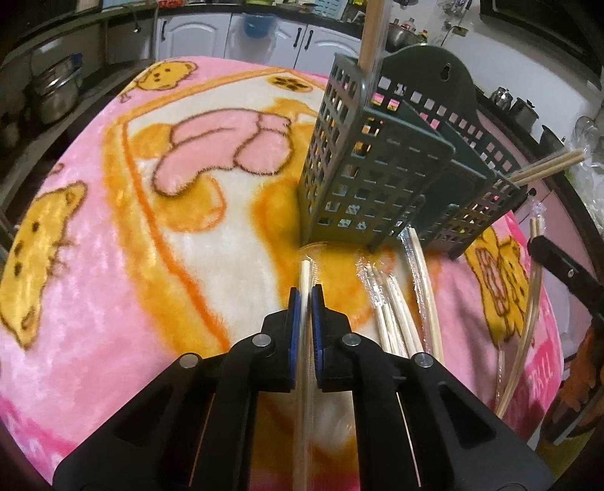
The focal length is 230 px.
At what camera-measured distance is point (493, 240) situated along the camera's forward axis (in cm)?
26.1

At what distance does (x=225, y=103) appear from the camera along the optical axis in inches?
10.54

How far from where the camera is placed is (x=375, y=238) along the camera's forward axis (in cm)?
17.4

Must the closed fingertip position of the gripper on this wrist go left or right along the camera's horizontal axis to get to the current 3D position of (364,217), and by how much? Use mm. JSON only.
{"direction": "right", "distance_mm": 42}

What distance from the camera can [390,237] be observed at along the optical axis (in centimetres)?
17.4

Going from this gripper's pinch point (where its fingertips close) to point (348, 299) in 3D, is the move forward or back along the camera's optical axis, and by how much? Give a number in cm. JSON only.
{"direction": "forward", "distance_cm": 2.3}

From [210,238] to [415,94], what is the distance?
0.191 meters

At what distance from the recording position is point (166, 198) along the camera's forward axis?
6.27 inches

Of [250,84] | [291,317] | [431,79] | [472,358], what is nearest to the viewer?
[291,317]

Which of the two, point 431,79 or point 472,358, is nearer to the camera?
point 431,79

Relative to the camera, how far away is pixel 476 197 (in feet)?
0.441

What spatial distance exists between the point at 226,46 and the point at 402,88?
128.4cm

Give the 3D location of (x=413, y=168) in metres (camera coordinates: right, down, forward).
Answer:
(0.063, -0.041, 0.117)

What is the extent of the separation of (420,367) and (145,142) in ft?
0.918

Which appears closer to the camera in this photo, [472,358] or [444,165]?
[444,165]

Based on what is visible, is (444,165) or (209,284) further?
(209,284)

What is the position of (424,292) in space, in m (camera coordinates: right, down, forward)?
(0.091, 0.038, 0.153)

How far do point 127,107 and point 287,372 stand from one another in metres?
0.373

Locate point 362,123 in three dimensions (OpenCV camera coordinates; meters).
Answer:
(0.028, -0.052, 0.093)

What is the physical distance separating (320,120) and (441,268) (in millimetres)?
173

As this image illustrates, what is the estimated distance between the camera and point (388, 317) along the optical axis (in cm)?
14.7

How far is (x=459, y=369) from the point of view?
139 millimetres

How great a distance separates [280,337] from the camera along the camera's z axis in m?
0.081

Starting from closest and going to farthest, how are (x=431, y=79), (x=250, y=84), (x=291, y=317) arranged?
(x=291, y=317)
(x=431, y=79)
(x=250, y=84)

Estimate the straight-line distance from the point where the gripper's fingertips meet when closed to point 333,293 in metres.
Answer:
0.032

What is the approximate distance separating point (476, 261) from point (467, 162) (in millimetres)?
150

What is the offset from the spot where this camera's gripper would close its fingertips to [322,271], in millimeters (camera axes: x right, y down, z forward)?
(15, -13, 30)
